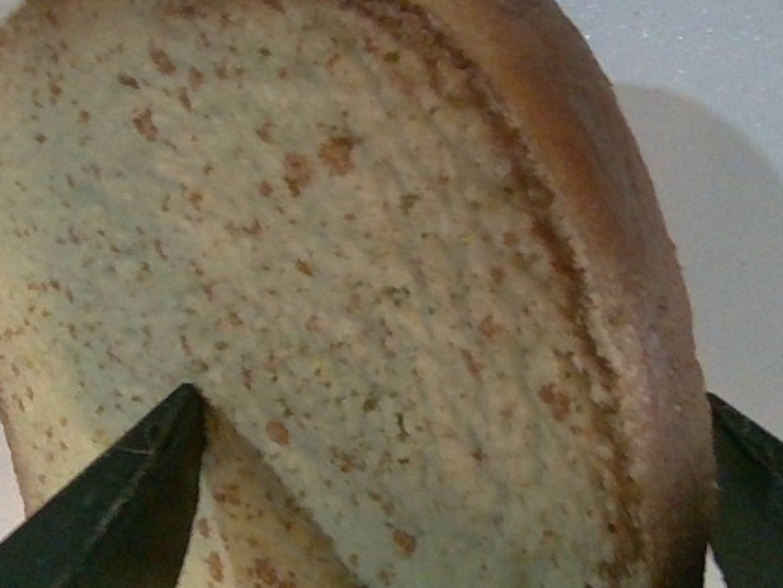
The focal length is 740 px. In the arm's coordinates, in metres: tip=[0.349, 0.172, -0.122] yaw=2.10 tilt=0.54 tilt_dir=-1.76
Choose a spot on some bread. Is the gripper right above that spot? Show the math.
Bread: at (346, 298)
Going straight down, the gripper lands at: (443, 416)
Gap right in the image ≈ -0.005 m
Gap up in the image ≈ 0.020 m
Image right, in the arm's axes = (cos(yaw), sin(yaw)) = (cos(2.10), sin(2.10)) = (-0.505, 0.863)
Image up, in the arm's axes = (-sin(yaw), cos(yaw)) = (-0.863, -0.505)
Move = gap right × image right + gap up × image up = -0.005 × (-0.505, 0.863) + 0.020 × (-0.863, -0.505) = (-0.015, -0.014) m
Goal = tip + move = (0.349, 0.172) + (-0.015, -0.014) = (0.334, 0.158) m
Length of the move = √((-0.015)² + (-0.014)²) = 0.021 m
Lined up (within 0.02 m)? 0.021 ≥ 0.02, so no
